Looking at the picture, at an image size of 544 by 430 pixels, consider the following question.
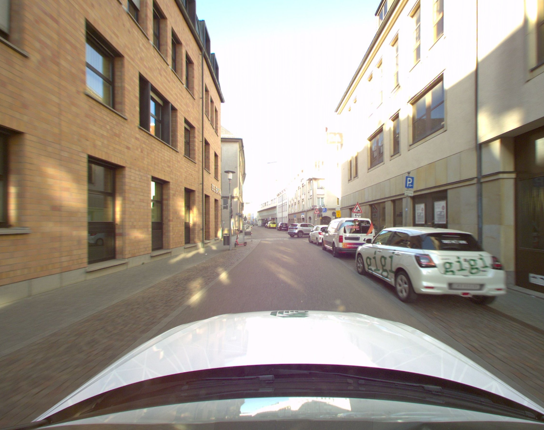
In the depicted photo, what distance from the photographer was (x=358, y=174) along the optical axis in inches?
665

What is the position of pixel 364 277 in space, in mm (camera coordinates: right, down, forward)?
(2615, 1747, 6431)

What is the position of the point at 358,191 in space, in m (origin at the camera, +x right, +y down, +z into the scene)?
(6.51, -1.78, 17.18)

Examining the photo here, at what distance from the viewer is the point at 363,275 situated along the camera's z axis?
6654 millimetres

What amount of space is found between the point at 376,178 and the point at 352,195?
15.1 feet

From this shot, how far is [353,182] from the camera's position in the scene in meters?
18.4

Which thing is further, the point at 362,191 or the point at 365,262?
the point at 362,191

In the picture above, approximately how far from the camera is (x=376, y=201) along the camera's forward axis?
14099mm

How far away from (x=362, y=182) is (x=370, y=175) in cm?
140

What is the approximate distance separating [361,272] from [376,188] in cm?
901

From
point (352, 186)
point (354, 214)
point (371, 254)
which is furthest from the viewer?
point (352, 186)

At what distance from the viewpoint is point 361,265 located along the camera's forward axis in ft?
22.1

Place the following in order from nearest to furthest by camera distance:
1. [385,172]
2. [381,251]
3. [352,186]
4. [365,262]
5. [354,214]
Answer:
[381,251]
[365,262]
[385,172]
[354,214]
[352,186]

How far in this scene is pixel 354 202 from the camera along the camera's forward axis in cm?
1831

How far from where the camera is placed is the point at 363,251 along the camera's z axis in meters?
6.62

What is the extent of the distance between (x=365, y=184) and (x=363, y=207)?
1697 mm

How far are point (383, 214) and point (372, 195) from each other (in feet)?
6.89

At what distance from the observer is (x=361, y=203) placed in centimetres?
1660

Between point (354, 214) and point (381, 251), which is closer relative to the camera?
point (381, 251)

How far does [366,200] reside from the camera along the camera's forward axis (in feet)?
52.1

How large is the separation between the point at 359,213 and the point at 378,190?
2.62 m

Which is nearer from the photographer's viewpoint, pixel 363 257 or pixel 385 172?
pixel 363 257

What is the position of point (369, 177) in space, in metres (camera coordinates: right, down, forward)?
(6.51, -2.51, 15.36)
